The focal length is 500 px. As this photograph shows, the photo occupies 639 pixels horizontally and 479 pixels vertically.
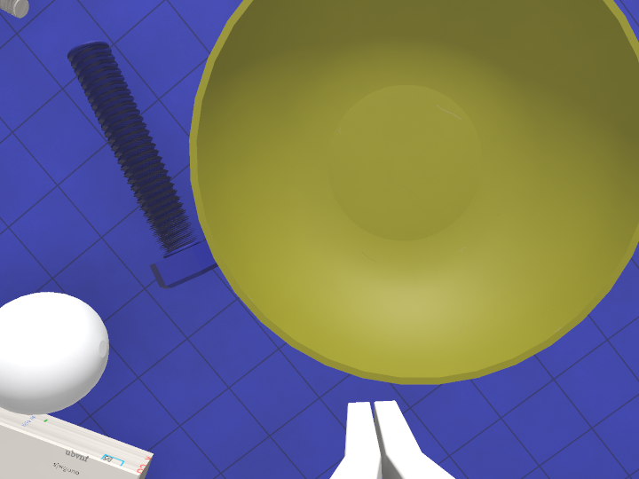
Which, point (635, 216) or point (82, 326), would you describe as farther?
point (82, 326)

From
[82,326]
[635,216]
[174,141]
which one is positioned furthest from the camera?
[174,141]

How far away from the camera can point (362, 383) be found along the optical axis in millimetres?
261

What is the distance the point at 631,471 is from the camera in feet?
0.866

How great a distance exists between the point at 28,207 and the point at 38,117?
0.046 metres

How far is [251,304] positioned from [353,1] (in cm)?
14.0

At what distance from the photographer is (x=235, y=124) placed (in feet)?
0.719

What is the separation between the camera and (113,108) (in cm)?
22.5

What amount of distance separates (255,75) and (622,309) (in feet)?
0.711

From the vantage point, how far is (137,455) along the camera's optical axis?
0.259 m

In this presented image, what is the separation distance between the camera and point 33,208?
254mm

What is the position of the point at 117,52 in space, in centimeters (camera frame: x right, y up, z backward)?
(-10.0, 9.2, -24.5)

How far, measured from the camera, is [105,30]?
9.60 inches

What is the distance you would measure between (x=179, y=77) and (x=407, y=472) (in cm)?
21.2

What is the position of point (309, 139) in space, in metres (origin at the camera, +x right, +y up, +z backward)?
(-0.005, 0.049, -0.243)

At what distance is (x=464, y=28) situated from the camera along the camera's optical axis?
228mm

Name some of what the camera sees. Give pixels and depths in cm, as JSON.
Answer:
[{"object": "bulb", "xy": [49, 352], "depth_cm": 20.9}, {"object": "bowl", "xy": [420, 176], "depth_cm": 24.5}, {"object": "bolt", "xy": [140, 163], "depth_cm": 22.8}]

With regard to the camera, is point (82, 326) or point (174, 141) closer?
point (82, 326)
